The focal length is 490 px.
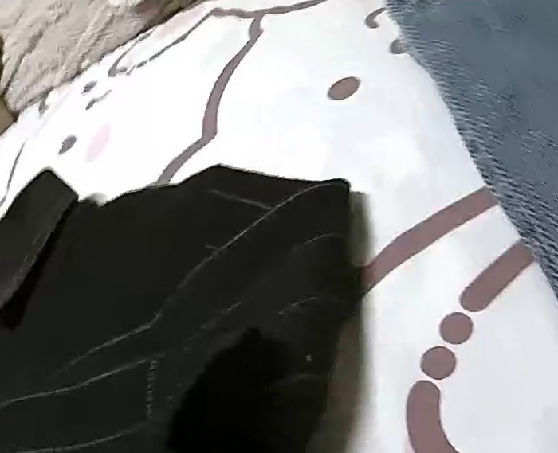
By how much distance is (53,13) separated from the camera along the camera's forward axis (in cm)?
51.0

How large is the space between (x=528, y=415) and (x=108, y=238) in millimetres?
213

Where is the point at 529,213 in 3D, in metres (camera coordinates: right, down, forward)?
(0.077, -0.007, 0.139)

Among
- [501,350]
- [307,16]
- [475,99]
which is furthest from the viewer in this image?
[307,16]

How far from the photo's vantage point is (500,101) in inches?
6.39

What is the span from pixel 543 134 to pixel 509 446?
0.333ft

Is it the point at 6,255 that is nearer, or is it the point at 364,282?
the point at 364,282

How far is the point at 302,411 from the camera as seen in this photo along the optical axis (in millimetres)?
143

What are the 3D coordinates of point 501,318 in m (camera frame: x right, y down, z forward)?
(0.073, 0.027, 0.148)

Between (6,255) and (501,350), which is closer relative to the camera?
(501,350)

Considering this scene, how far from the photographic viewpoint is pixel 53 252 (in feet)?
0.890

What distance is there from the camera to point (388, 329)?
0.543 ft

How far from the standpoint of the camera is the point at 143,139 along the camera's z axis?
33.5 centimetres

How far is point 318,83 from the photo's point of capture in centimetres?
27.5

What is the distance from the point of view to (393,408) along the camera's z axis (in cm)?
14.8

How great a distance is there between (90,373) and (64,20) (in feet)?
1.568

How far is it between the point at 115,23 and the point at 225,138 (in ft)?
1.067

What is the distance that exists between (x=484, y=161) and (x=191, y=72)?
0.261 meters

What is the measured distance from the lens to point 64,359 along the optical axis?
207mm

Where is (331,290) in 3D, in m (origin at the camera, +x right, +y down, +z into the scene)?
(0.018, 0.022, 0.167)

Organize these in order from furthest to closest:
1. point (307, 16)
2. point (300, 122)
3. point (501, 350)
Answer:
point (307, 16)
point (300, 122)
point (501, 350)

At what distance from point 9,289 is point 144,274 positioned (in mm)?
100

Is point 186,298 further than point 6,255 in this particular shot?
No
